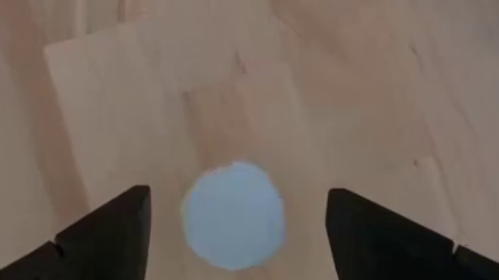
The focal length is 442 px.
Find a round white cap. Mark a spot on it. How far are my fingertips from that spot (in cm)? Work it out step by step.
Where the fingertips would meet: at (246, 213), depth ≈ 11.0 cm
Round white cap: at (233, 214), depth ≈ 11.6 cm
Forward = object depth - fingertip depth = 11.6 - 11.0 = 0.6 cm
Right of the fingertips ≈ -0.3 cm
Down from the fingertips ≈ 0.2 cm
Straight-line distance = √(forward² + right² + down²) = √(0.6² + (-0.3)² + 0.2²) = 0.7 cm
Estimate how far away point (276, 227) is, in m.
0.116
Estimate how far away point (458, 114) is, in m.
0.193
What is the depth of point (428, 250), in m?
0.072
